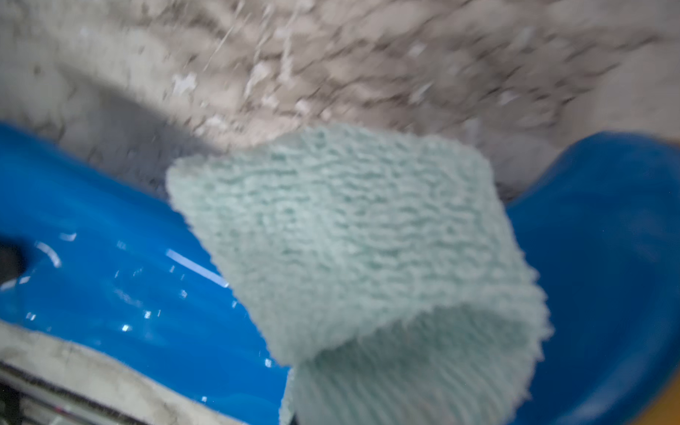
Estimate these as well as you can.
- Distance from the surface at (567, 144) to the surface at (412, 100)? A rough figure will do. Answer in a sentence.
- The surface at (567, 144) lies at a distance from the surface at (412, 100) of about 80 millimetres.
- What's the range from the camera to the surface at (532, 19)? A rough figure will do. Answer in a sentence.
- The z-distance from the camera to the surface at (532, 19) is 117 millimetres.
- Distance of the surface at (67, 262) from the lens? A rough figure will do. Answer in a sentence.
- From the look of it, the surface at (67, 262) is 146 millimetres from the camera.
